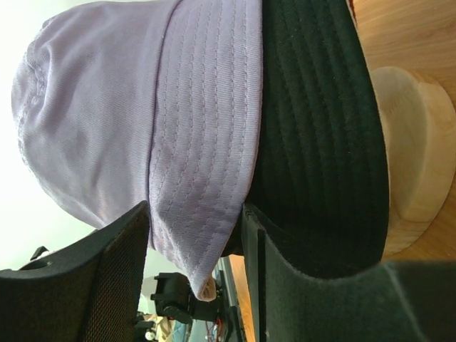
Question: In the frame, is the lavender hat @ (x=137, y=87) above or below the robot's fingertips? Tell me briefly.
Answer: The lavender hat @ (x=137, y=87) appears above the robot's fingertips in the frame.

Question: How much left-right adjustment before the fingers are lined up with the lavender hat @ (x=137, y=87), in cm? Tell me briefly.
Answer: Taken left-right from the claw, the lavender hat @ (x=137, y=87) is located 2.9 centimeters left.

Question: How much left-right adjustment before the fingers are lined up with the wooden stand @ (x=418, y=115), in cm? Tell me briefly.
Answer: Taken left-right from the claw, the wooden stand @ (x=418, y=115) is located 13.5 centimeters right.

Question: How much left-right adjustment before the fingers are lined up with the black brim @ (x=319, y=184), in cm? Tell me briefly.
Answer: Taken left-right from the claw, the black brim @ (x=319, y=184) is located 5.1 centimeters right.

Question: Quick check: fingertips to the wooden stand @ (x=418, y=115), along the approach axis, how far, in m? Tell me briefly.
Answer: The approach depth from the fingertips to the wooden stand @ (x=418, y=115) is about 0.065 meters.

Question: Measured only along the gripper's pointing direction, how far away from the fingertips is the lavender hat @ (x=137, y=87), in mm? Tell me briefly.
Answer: The approach-axis offset between the TCP and the lavender hat @ (x=137, y=87) is 44 millimeters.

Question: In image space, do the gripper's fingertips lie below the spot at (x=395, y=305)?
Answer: No.

